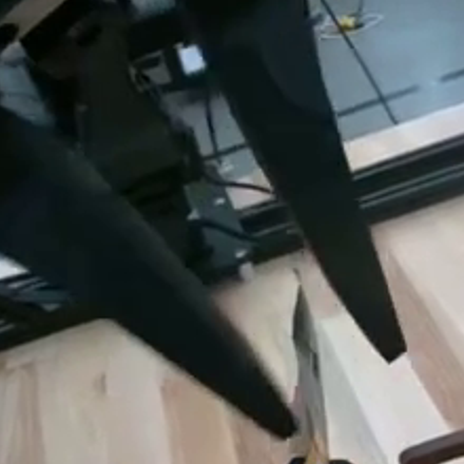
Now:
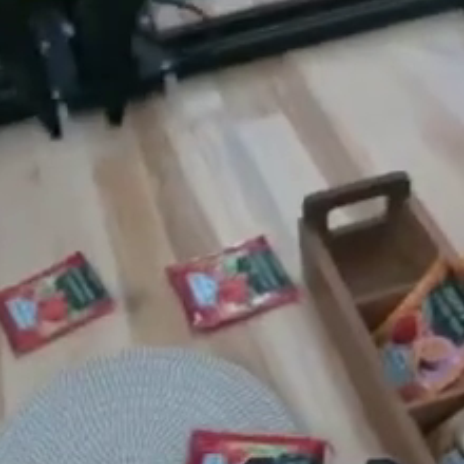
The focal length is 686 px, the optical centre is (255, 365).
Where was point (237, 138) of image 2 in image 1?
[322, 335]
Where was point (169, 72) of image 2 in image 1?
[245, 261]
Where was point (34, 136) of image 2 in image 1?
[104, 337]
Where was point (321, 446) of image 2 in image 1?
out of view
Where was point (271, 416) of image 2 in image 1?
out of view
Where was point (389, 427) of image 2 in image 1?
out of view
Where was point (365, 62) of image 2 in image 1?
out of view
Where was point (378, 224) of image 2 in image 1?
out of view
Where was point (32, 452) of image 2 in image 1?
out of view
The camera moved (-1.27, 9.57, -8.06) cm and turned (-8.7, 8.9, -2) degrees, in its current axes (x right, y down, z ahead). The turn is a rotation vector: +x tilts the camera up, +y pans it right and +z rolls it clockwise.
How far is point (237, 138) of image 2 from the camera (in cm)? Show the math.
Same point in image 1: (322, 335)
Lens distortion: small
With the camera's turn undone = (322, 335) rotated by (8.7, -8.9, 2) degrees = (218, 230)
Disparity in y = 230 − 138 = 92 px
Pixels from centre = 230 − 365 = -135 px
Depth = (focal length × move down − pixels from centre × move ahead) ÷ disparity = (686 × 9.57 − (-135) × (-8.06)) ÷ 92 = (6565.02 − 1088.1) ÷ 92 = 5476.92 ÷ 92 = 59.5 cm
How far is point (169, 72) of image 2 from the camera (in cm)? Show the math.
Same point in image 1: (245, 261)
Lens distortion: small
With the camera's turn undone = (245, 261) rotated by (8.7, -8.9, 2) degrees = (141, 146)
Disparity in y = 146 − 72 = 74 px
Pixels from centre = 146 − 365 = -219 px
Depth = (focal length × move down − pixels from centre × move ahead) ÷ disparity = (686 × 9.57 − (-219) × (-8.06)) ÷ 74 = (6565.02 − 1765.14) ÷ 74 = 4799.88 ÷ 74 = 64.9 cm
